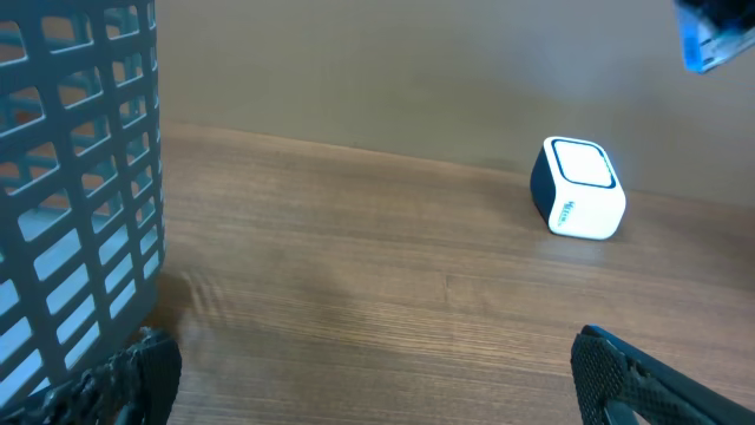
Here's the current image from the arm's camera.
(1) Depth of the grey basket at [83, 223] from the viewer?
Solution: The camera is 18.8 cm from the grey basket at [83, 223].
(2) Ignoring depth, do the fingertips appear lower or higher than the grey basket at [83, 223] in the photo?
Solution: In the photo, the fingertips appear lower than the grey basket at [83, 223].
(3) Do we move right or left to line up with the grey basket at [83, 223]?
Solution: Left, judging by the image.
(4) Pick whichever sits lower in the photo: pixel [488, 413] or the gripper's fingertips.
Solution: In the photo, pixel [488, 413] appears lower than the gripper's fingertips.
